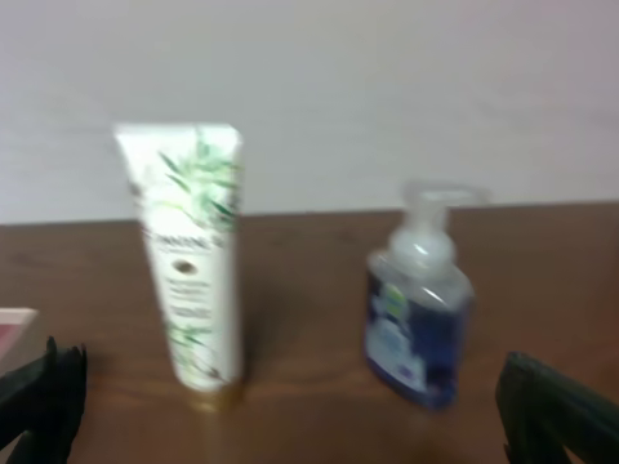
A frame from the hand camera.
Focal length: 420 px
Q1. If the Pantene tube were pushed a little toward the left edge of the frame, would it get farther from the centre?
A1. yes

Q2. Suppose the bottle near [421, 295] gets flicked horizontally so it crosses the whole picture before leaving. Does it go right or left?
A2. left

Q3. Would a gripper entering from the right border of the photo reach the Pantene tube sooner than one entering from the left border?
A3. no

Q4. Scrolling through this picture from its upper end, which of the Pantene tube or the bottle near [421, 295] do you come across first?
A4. the Pantene tube

